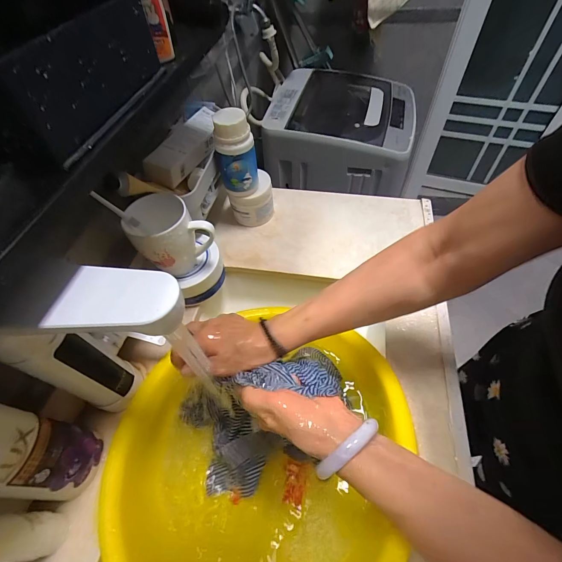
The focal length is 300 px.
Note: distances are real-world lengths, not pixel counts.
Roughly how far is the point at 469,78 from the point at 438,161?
1.383 feet

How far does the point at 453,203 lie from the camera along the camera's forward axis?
1.778 metres

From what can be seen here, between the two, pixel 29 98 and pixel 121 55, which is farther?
pixel 121 55

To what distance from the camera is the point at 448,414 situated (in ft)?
1.238

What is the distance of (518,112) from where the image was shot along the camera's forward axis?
1418mm

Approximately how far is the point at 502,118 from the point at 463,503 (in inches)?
71.54

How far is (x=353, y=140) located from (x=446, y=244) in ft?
2.063

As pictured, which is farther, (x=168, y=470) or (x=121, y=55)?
(x=168, y=470)

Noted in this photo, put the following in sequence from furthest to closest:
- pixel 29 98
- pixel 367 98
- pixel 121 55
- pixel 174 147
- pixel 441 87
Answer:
pixel 441 87, pixel 367 98, pixel 174 147, pixel 121 55, pixel 29 98

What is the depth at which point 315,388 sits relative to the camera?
0.313 metres

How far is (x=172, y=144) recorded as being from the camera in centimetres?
47.7

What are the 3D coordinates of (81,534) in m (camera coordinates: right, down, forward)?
(-0.221, 0.280, 0.332)

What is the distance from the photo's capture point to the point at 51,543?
32.1cm

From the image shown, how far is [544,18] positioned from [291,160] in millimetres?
1199

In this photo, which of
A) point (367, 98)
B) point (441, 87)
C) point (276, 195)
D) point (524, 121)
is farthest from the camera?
point (524, 121)

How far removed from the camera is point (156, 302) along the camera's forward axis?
0.686 ft

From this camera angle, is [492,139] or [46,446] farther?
[492,139]

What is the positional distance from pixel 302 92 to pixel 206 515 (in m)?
1.050

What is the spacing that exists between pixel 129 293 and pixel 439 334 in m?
0.411

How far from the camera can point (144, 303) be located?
0.209m

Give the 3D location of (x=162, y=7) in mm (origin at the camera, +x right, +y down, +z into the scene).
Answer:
(-111, -256, 281)

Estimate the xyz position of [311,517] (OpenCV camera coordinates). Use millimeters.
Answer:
(37, 290, 368)

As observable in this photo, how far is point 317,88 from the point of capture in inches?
38.43
